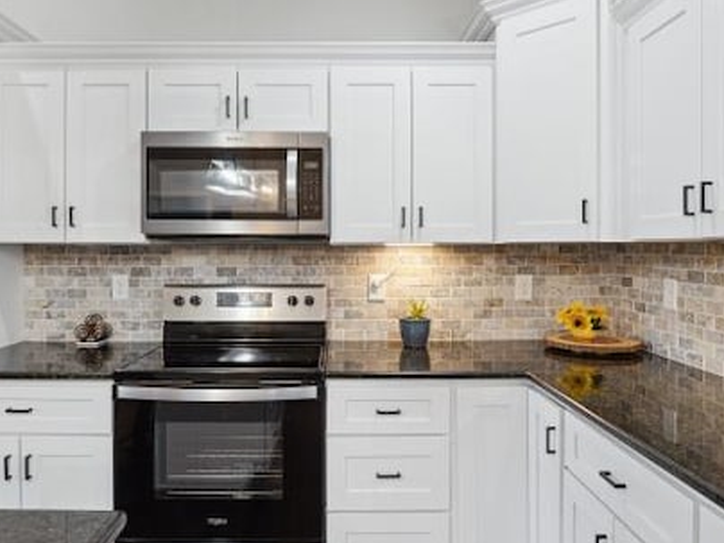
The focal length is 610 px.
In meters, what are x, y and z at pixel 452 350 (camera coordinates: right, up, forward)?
(0.40, -0.35, 2.76)

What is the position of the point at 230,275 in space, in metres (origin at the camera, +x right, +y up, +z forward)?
(-0.63, -0.02, 2.88)

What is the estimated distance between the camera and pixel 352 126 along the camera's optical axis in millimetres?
2602

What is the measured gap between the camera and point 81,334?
275cm

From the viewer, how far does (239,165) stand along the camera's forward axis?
2528mm

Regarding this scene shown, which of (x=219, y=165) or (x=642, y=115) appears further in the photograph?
(x=219, y=165)

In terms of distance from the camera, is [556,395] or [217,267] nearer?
[556,395]

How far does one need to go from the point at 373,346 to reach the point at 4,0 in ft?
7.93

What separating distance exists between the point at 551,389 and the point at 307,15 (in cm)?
205

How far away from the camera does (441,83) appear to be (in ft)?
8.52

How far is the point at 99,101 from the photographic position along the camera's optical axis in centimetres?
256

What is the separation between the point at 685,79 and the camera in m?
1.77

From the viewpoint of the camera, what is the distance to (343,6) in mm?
2920

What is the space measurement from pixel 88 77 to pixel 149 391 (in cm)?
136

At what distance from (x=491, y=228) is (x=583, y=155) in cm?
50

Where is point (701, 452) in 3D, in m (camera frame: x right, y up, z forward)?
(0.73, -0.39, 1.35)

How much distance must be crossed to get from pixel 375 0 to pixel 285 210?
3.90 ft

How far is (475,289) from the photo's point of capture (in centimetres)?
293

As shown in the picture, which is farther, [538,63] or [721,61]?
[538,63]

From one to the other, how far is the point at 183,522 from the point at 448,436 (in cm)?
102

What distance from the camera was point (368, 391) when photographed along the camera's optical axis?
230 cm

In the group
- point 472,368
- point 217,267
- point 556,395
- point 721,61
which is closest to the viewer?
point 721,61

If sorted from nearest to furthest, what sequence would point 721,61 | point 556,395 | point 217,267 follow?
point 721,61
point 556,395
point 217,267
